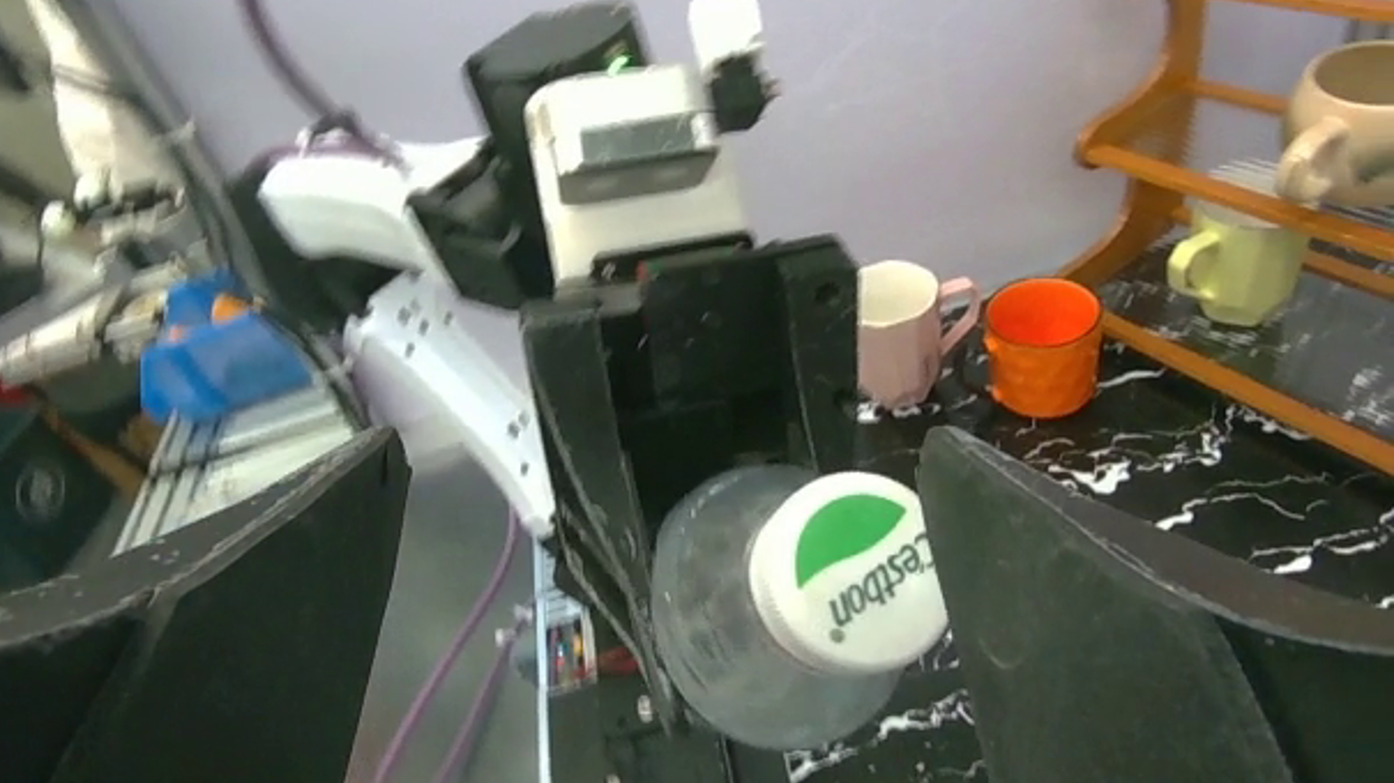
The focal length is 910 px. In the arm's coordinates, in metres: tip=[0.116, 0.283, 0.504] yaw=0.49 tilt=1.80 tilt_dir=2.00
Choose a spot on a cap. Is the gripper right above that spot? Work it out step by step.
Cap: pixel (844, 581)
Going straight down, the gripper lands at: (733, 642)
Gap right in the image ≈ 0.025 m
Gap up in the image ≈ -0.017 m (measured parallel to the ground, though from here the point appears above the landing spot)
Image right, in the arm's axes = (cos(yaw), sin(yaw)) = (cos(0.49), sin(0.49)) = (0.882, 0.471)
Image up, in the arm's axes = (-sin(yaw), cos(yaw)) = (-0.471, 0.882)
Move = gap right × image right + gap up × image up = 0.025 × (0.882, 0.471) + (-0.017) × (-0.471, 0.882) = (0.030, -0.003) m
Target = tip + move = (0.116, 0.283) + (0.030, -0.003) = (0.146, 0.280) m
Length of the move = √(0.030² + (-0.003)²) = 0.030 m
Lined up (within 0.02 m)? 0.030 ≥ 0.02, so no
